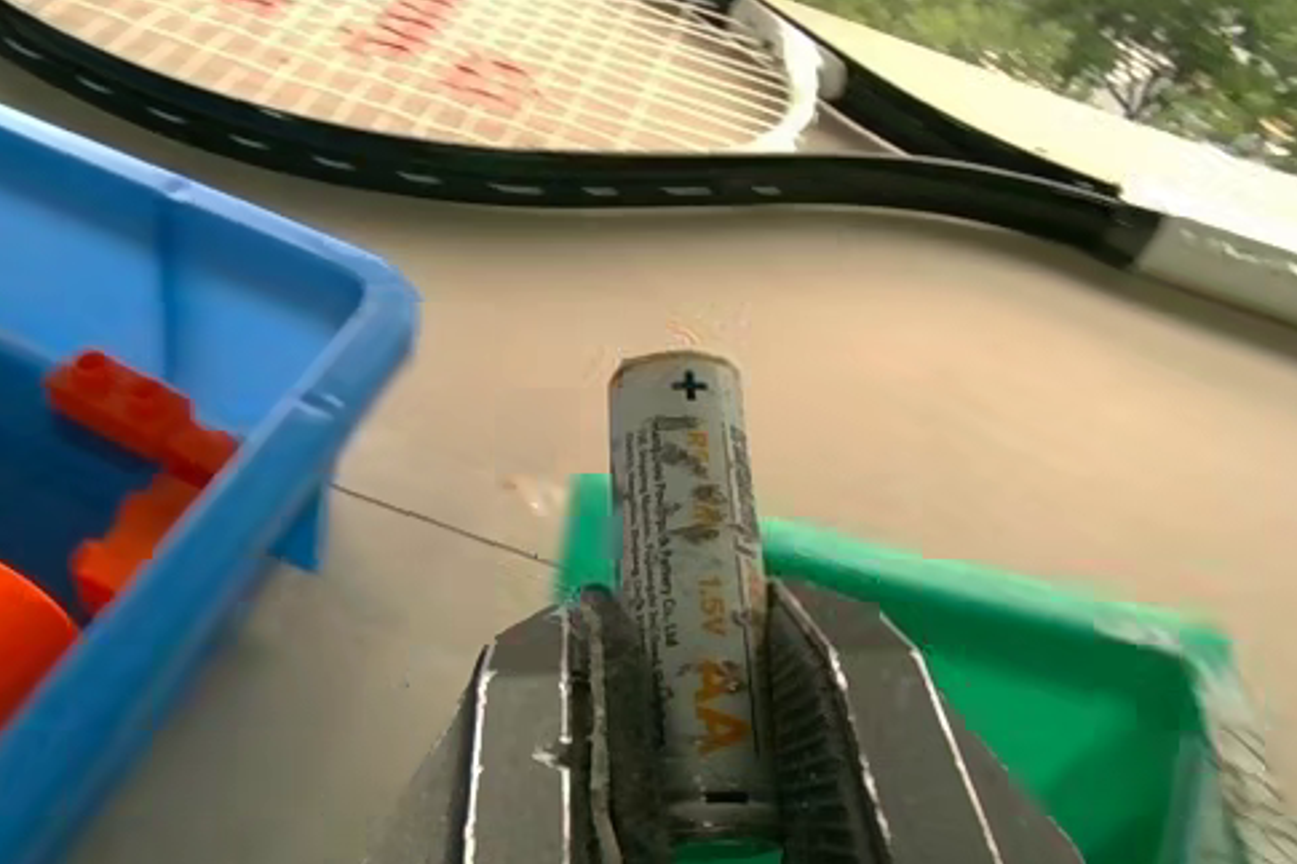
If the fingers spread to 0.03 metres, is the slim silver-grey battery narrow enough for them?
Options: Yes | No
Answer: Yes
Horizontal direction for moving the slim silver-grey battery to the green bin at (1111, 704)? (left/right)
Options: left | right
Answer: right
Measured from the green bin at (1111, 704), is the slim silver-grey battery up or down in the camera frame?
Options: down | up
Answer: up
